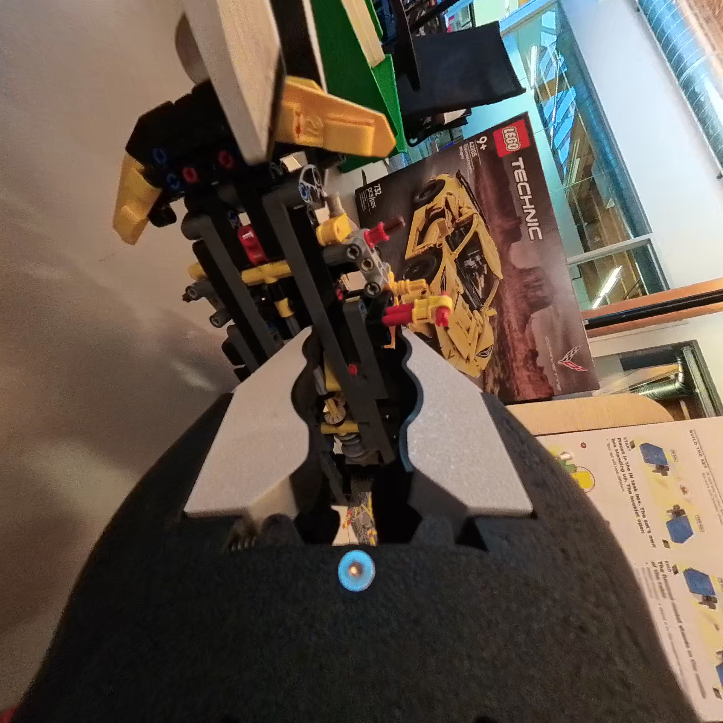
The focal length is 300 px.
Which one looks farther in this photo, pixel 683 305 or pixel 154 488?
pixel 683 305

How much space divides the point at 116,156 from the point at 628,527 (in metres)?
0.563

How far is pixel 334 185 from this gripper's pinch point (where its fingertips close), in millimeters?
384

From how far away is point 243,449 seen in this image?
75 mm

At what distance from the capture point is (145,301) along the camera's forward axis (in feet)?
0.554

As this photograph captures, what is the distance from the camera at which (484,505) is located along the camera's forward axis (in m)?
0.063

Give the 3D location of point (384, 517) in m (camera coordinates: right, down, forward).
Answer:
(0.014, 0.097, 0.189)

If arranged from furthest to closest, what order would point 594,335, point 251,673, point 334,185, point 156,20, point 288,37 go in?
point 594,335, point 334,185, point 156,20, point 288,37, point 251,673

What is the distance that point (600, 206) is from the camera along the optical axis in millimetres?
3792

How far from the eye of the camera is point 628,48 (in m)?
3.500

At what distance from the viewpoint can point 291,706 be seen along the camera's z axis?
37mm

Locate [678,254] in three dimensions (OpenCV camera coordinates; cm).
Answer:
(312.1, -105.4, 298.4)

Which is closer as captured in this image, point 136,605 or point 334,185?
point 136,605

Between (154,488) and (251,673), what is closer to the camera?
(251,673)

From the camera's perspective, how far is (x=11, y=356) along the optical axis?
0.119 meters

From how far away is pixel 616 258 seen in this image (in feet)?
11.669

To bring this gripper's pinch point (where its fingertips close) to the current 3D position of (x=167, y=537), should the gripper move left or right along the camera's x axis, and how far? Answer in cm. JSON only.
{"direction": "left", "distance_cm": 3.6}

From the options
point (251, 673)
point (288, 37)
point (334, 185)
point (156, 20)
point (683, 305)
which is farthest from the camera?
point (683, 305)

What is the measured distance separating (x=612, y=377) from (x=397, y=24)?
4205 millimetres

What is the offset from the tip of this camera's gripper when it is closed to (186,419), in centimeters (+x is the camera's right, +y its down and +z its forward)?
(-10.1, 4.9, 2.3)

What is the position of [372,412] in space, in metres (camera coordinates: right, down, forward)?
(0.005, 0.025, 0.147)

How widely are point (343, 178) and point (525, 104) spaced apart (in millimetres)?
5277

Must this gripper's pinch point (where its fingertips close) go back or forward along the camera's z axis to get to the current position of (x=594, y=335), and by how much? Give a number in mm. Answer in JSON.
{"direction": "forward", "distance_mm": 2167}

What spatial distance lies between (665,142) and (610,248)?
120.3cm

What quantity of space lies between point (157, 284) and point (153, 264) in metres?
0.012

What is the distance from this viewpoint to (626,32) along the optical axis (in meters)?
3.538

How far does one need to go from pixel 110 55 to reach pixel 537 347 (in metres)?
0.470
